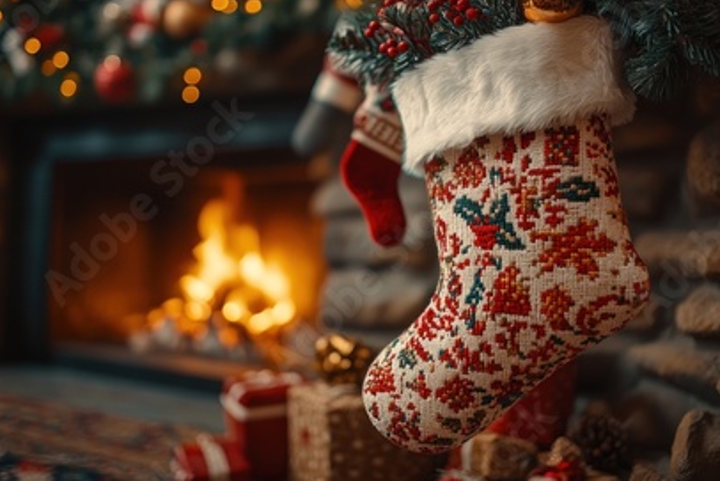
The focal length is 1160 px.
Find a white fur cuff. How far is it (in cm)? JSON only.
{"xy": [511, 86], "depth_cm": 118.9}
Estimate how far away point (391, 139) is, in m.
1.387
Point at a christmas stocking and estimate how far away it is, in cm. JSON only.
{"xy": [509, 226], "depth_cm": 119.8}
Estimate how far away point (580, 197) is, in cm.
118.8
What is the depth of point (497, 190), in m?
1.206
